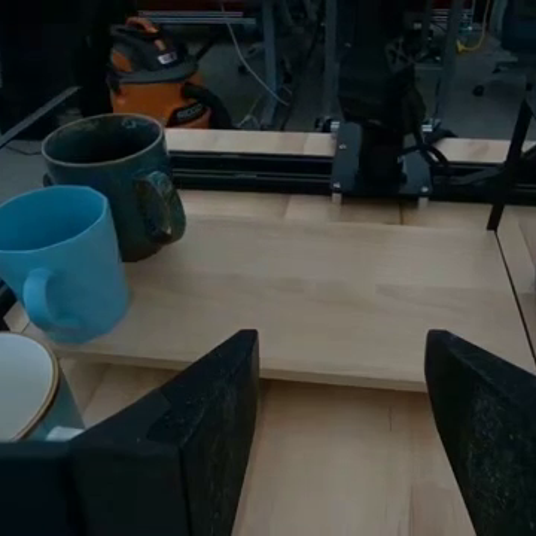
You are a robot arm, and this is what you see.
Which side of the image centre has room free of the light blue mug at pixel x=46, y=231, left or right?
right
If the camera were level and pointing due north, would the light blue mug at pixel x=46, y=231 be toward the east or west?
west
